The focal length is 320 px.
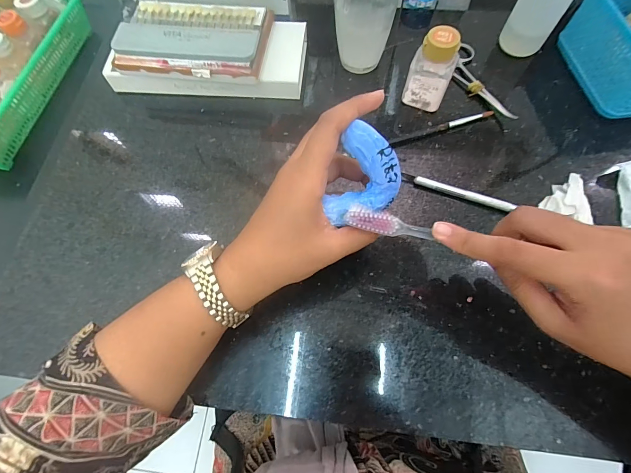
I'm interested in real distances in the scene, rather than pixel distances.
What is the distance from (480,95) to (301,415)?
0.366 meters

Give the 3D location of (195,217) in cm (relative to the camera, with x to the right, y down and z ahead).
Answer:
(-11.7, -1.9, 31.3)

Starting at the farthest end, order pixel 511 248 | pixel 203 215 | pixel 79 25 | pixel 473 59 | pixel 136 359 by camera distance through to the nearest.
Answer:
pixel 79 25 > pixel 473 59 > pixel 203 215 > pixel 136 359 > pixel 511 248

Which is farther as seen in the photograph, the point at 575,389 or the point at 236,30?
the point at 236,30

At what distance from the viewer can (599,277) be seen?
16.1cm

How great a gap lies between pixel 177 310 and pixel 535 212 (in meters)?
0.228

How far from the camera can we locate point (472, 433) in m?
0.238

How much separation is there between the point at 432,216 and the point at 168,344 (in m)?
0.245

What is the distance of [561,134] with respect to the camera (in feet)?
1.092

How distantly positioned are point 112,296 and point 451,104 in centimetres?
39.4

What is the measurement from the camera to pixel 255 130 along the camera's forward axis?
0.349 m

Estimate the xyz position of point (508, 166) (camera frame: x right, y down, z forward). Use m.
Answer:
(0.193, -0.070, 0.321)

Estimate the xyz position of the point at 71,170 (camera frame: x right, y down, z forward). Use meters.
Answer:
(-0.258, -0.070, 0.338)

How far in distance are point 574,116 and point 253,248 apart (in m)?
0.369

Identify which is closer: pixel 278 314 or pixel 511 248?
pixel 511 248

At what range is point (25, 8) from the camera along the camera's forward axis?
1.448 feet

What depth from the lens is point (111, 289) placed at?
0.950 ft

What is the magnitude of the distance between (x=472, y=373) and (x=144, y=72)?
42.8 cm

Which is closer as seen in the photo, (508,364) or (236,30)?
(508,364)

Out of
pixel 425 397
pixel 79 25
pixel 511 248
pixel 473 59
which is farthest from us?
pixel 79 25

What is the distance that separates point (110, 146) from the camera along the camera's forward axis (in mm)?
345

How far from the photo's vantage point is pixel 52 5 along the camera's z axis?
0.465m

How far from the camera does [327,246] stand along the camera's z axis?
8.22 inches
